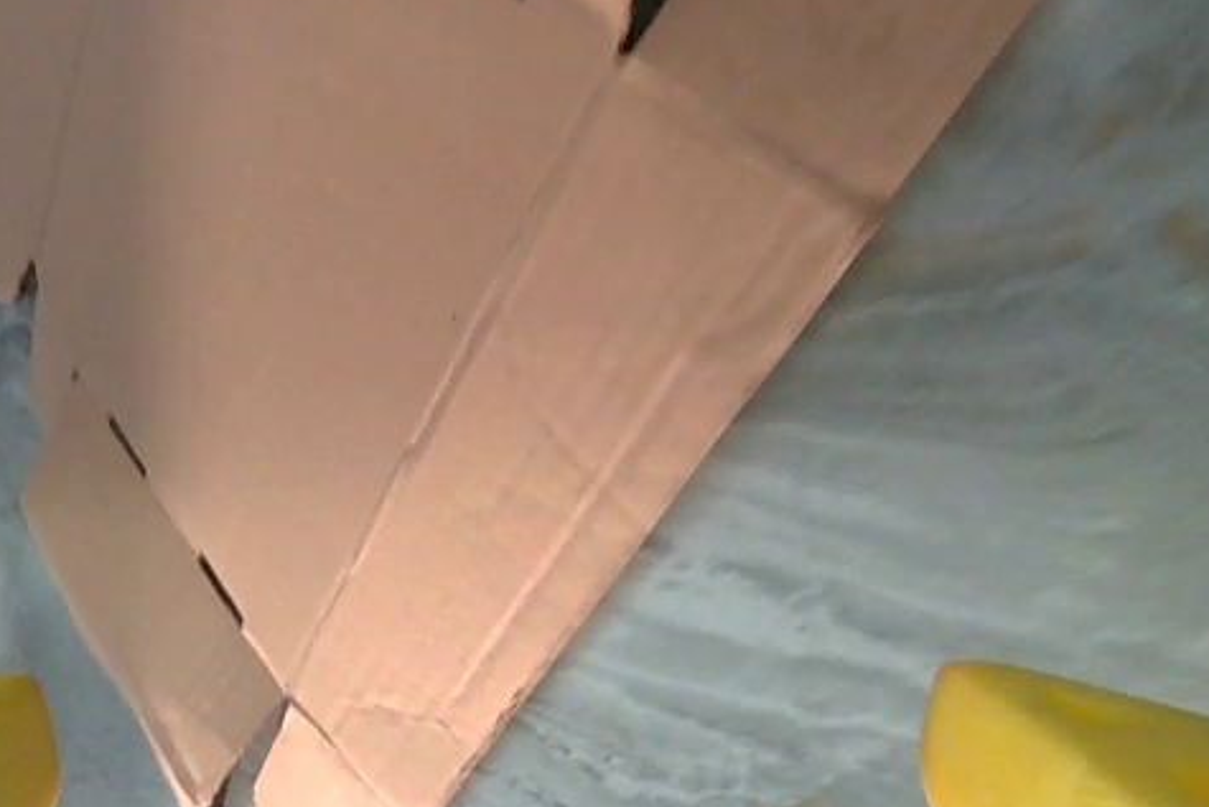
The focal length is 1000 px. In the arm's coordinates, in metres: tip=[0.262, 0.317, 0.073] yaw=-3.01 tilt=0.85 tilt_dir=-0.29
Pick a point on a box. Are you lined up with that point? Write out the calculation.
Box: pixel (416, 266)
Where the gripper would land if it went straight down: (792, 564)
Gap right in the picture ≈ -0.058 m
Gap up in the picture ≈ 0.039 m
Picture right, in the arm's axes = (cos(yaw), sin(yaw)) = (cos(-3.01), sin(-3.01)) = (-0.991, -0.131)
Picture up, in the arm's axes = (-sin(yaw), cos(yaw)) = (0.131, -0.991)
Move = gap right · picture right + gap up · picture up = -0.058 · (-0.991, -0.131) + 0.039 · (0.131, -0.991) = (0.063, -0.031) m
New position = tip + move = (0.262, 0.317) + (0.063, -0.031) = (0.325, 0.286) m
Distance to move = √(0.063² + (-0.031)²) = 0.070 m
Lined up (within 0.02 m)? 0.070 ≥ 0.02, so no
